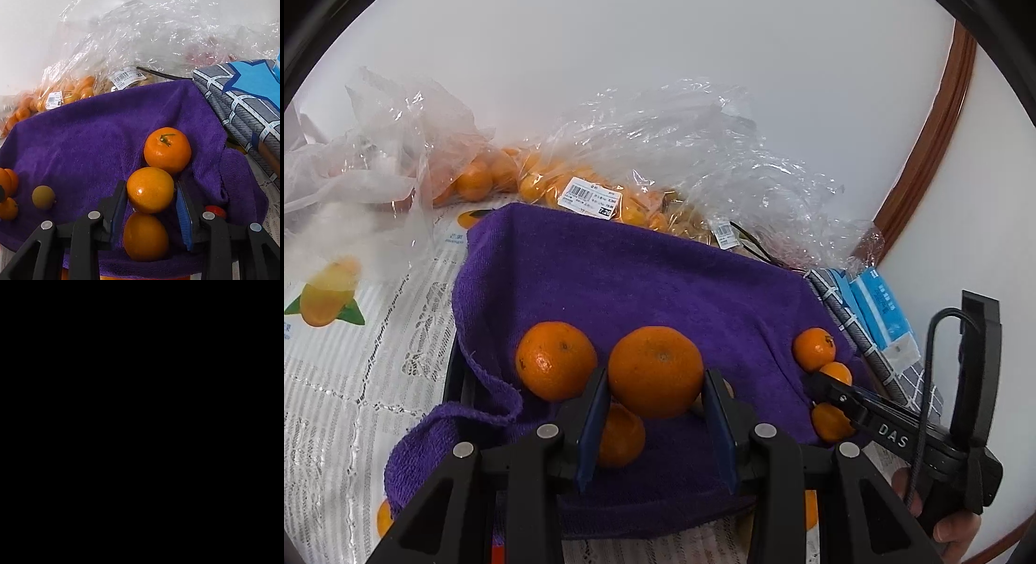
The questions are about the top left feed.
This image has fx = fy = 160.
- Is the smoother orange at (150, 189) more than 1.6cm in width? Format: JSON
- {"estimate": true}
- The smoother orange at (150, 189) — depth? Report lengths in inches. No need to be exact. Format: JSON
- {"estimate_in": 4}
